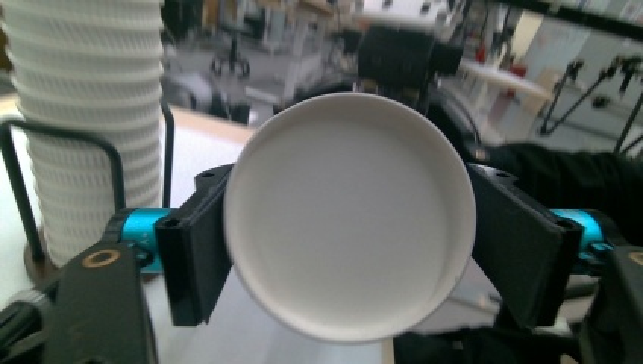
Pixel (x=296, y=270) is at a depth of 0.08 m.
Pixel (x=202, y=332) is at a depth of 0.24 m.
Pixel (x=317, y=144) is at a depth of 0.08 m.
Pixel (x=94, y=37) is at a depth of 0.17 m.
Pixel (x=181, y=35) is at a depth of 3.58 m.
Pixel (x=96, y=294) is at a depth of 0.05 m.
